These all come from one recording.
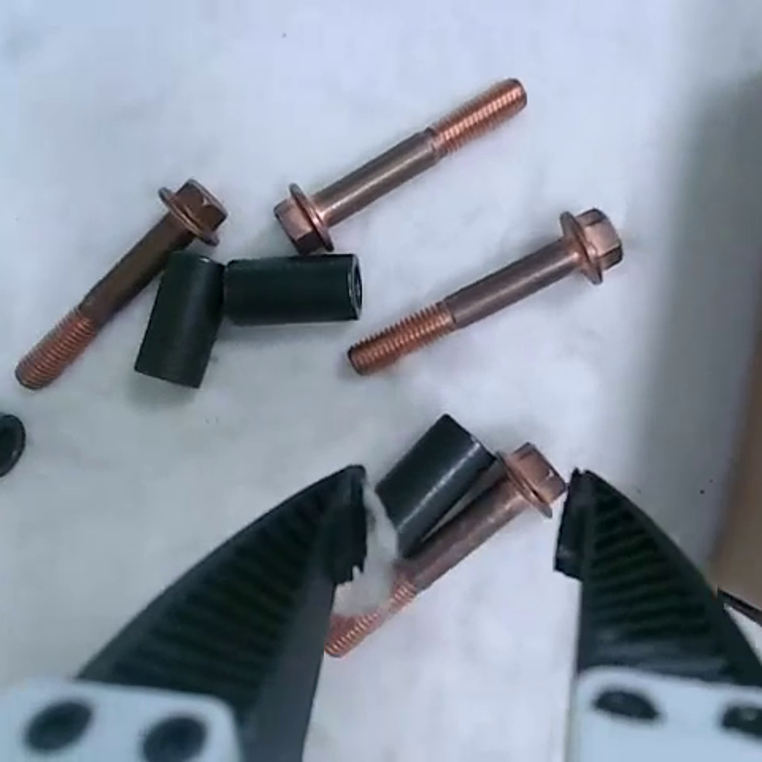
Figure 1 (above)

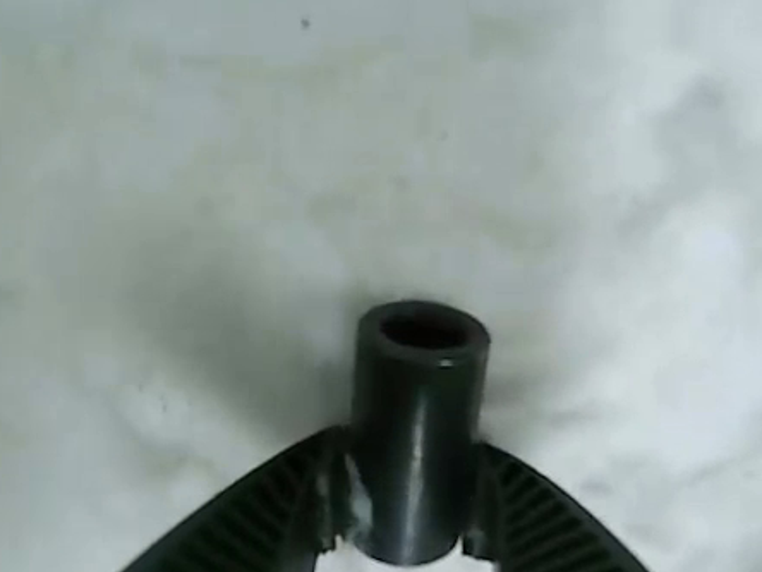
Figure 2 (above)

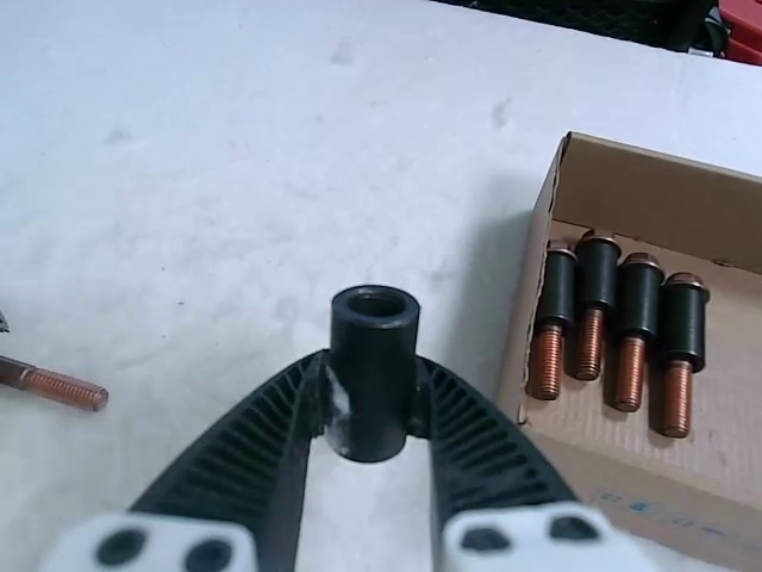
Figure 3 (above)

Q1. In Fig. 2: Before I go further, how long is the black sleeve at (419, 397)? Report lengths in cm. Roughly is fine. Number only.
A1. 4

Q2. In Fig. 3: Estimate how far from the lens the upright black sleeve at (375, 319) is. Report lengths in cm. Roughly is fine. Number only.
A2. 12

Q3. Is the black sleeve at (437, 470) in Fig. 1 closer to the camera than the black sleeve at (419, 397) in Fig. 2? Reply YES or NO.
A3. NO.

